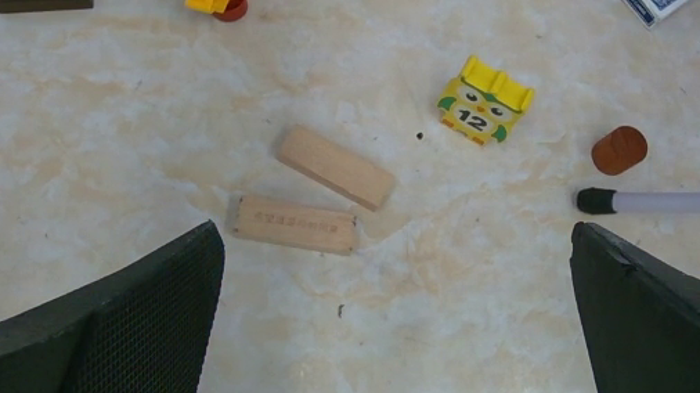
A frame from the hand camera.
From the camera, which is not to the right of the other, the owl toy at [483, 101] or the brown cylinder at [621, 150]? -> the owl toy
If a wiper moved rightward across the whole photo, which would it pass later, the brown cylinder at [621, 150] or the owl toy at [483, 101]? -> the brown cylinder
